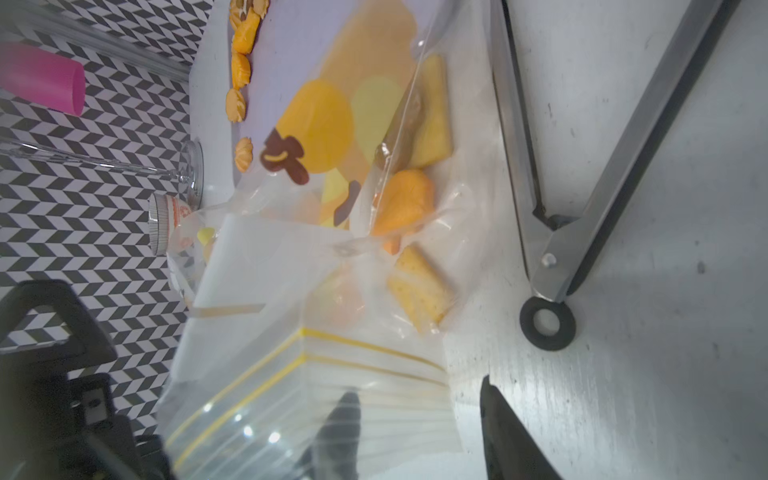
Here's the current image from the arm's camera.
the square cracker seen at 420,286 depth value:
15.7 centimetres.
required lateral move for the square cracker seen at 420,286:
Right.
